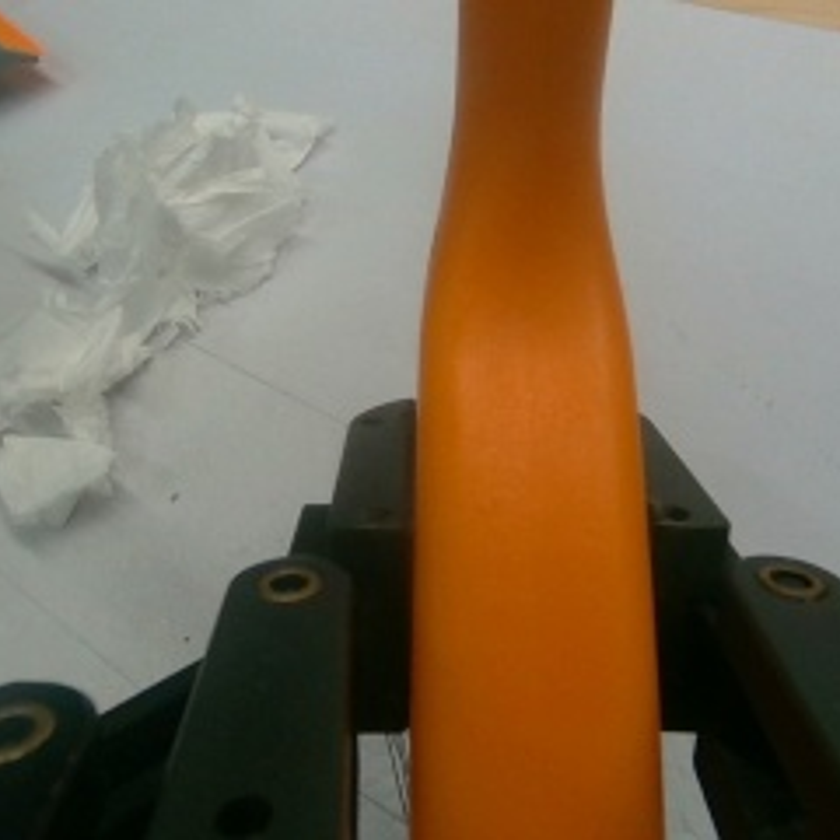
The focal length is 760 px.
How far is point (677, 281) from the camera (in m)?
0.258
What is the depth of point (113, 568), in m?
0.207
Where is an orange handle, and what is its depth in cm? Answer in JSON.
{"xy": [533, 624], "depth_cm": 7.0}
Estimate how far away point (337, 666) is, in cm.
6.2
